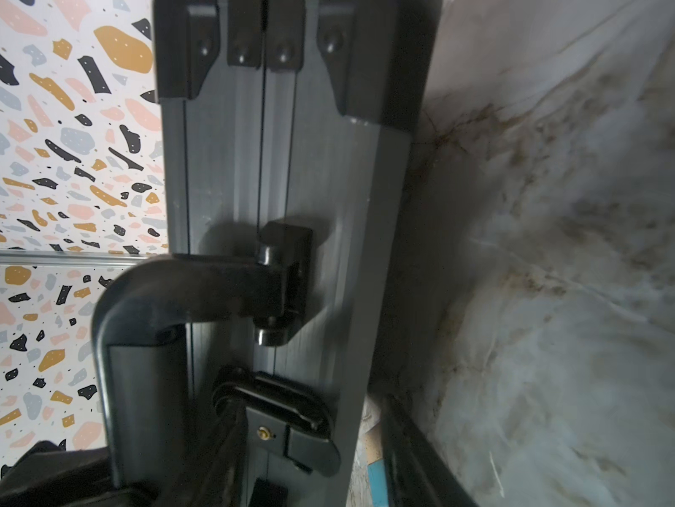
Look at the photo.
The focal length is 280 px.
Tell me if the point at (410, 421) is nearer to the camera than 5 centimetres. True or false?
false
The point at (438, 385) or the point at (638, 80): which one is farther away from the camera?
the point at (438, 385)
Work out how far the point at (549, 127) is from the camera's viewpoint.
~13.6 centimetres
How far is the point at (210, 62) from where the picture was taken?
~9.1 centimetres
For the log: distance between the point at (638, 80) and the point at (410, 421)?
~13.2 centimetres
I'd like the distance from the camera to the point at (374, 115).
~8.2 centimetres
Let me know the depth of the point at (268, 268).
~8.9 centimetres
